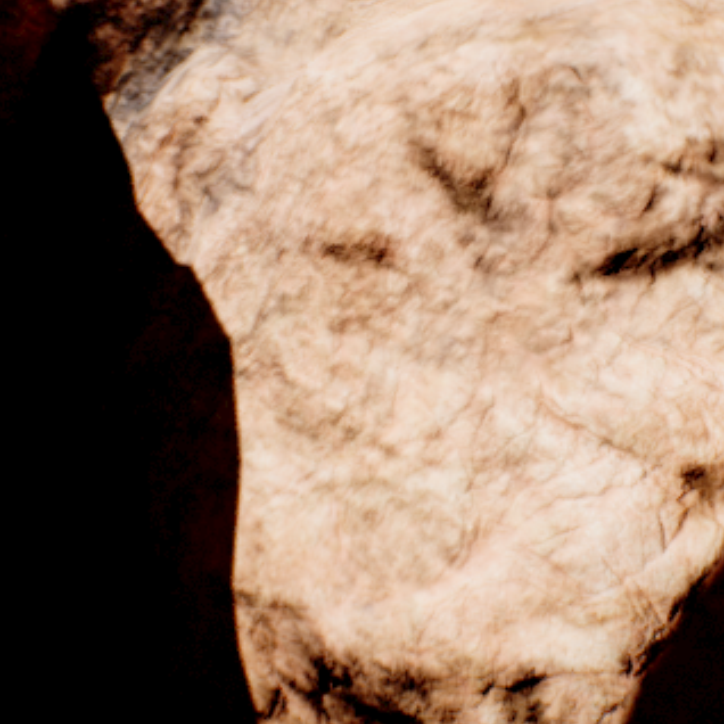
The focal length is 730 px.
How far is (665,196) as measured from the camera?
83.9 inches

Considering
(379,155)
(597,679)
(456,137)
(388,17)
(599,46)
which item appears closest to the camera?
(597,679)

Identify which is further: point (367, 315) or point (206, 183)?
point (206, 183)

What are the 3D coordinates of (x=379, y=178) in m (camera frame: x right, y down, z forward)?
(0.07, -0.70, 2.72)

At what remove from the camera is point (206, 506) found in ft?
10.4

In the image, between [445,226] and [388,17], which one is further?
[388,17]

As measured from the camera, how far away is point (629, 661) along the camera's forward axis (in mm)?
2011

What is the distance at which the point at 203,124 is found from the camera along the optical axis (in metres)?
3.96

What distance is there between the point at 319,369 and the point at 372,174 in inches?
30.2

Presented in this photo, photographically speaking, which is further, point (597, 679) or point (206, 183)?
point (206, 183)

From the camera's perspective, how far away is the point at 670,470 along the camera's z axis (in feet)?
6.50

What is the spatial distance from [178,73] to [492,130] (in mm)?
2473

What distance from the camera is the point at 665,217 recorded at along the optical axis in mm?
2122

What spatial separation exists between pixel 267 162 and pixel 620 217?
1.75 m

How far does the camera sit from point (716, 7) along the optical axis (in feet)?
7.64

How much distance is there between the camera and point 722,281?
6.78 ft

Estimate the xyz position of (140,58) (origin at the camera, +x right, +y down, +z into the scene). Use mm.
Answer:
(-1267, -1785, 4345)

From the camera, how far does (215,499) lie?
10.3 feet

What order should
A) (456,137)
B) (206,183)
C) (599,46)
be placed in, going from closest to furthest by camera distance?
(599,46), (456,137), (206,183)

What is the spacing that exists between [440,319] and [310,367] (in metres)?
0.59

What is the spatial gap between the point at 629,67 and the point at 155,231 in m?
2.63

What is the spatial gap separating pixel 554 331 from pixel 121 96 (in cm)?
322

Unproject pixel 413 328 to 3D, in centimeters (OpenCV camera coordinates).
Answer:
(19, -13, 260)
